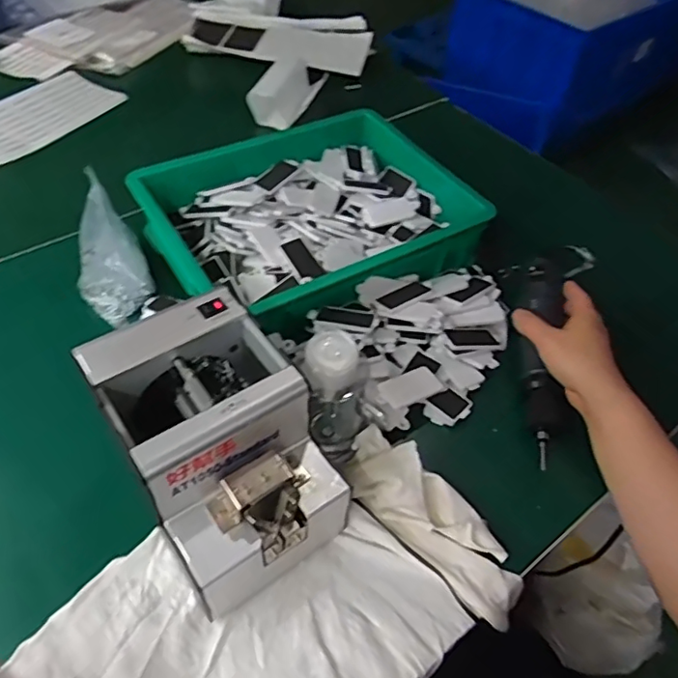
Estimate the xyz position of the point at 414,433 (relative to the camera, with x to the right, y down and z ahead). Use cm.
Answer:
(7.3, 9.1, 55.8)

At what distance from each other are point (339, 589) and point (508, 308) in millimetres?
352

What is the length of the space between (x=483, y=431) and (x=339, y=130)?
0.449 metres

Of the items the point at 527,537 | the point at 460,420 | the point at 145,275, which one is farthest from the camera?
the point at 145,275

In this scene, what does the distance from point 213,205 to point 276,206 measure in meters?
0.073

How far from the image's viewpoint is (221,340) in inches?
18.02

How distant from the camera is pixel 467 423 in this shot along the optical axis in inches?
21.83

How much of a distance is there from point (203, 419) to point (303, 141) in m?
0.486

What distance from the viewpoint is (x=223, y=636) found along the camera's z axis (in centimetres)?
42.7

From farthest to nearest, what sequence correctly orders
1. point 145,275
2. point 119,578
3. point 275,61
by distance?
point 275,61, point 145,275, point 119,578

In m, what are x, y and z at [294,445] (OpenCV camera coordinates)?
(-0.034, 0.082, 0.444)

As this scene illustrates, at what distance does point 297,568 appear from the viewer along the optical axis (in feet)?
1.518

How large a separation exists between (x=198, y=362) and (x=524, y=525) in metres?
0.315

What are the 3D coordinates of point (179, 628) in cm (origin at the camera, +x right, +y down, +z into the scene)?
(-11.7, 21.2, 42.4)

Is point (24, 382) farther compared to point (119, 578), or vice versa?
point (24, 382)

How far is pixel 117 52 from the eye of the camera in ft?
3.101

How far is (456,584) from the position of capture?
455 millimetres

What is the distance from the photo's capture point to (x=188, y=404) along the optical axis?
428mm

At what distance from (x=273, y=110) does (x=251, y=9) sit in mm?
359

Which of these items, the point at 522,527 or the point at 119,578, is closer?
the point at 119,578

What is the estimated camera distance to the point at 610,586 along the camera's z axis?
88.9 centimetres

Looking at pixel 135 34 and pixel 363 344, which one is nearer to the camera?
pixel 363 344

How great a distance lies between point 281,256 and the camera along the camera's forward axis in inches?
24.29
